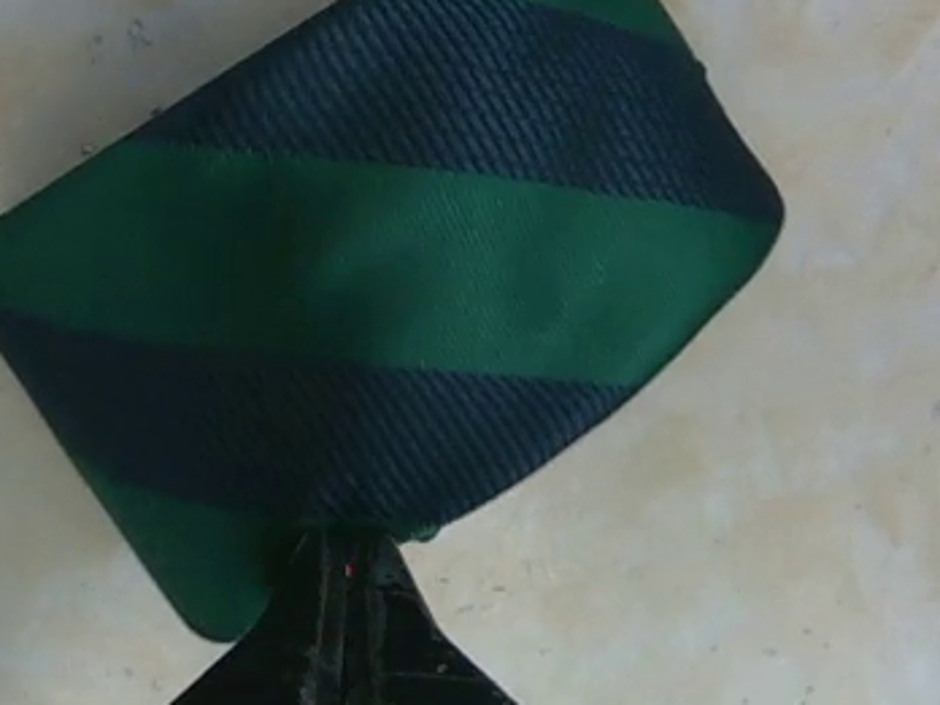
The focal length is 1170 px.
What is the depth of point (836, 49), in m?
0.219
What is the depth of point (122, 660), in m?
0.194
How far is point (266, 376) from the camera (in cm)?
13.6
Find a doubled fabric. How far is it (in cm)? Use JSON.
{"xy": [341, 293], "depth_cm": 13.5}
